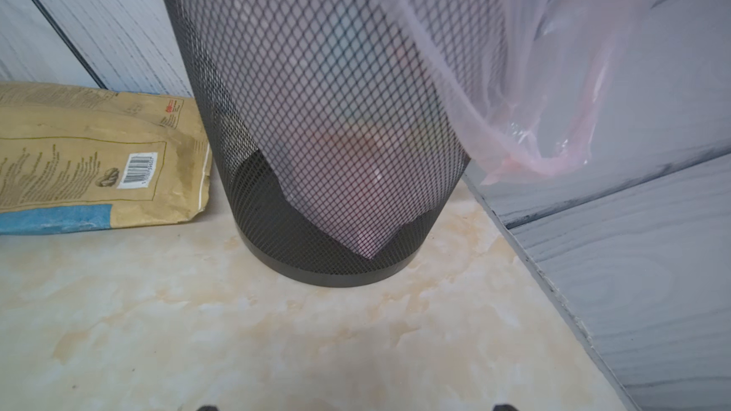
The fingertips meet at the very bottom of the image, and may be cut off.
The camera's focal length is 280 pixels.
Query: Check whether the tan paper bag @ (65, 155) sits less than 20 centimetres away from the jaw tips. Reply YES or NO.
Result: NO.
